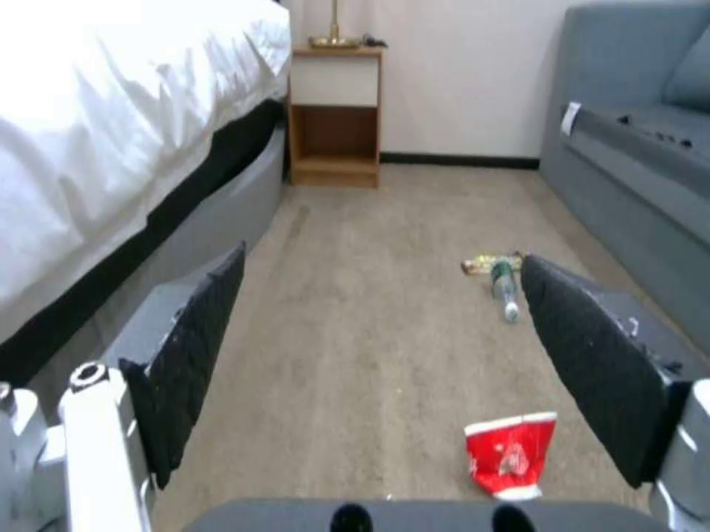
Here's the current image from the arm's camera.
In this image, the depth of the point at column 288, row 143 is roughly 163.6 cm.
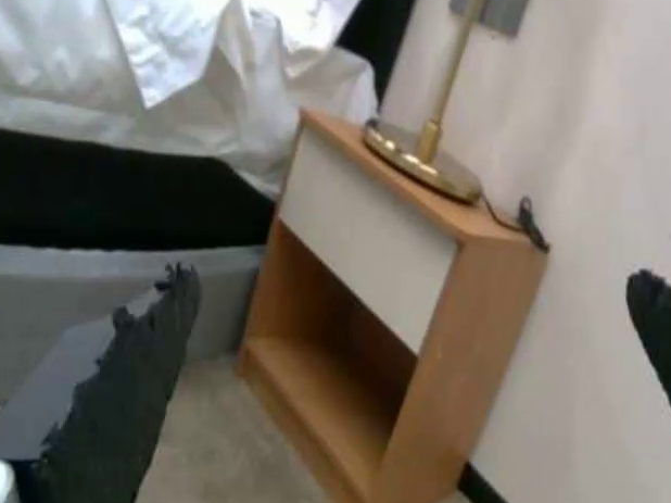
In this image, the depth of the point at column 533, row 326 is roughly 101.1 cm.
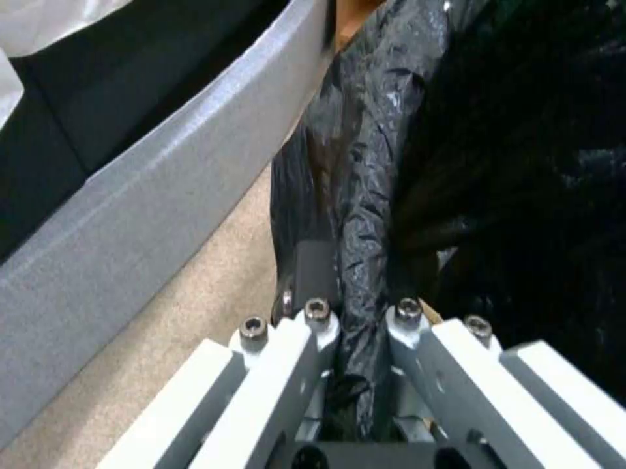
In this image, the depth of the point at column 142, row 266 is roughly 49.2 cm.
